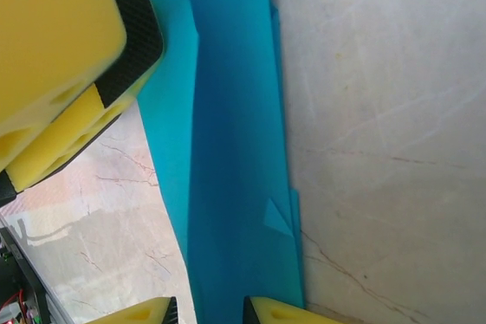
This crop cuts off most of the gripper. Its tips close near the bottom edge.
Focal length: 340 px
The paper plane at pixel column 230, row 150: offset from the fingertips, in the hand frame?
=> Using the gripper's own axes, the move from the fingertips to the paper plane at pixel column 230, row 150 is 0.5 centimeters right, 4.3 centimeters up and 1.3 centimeters forward.
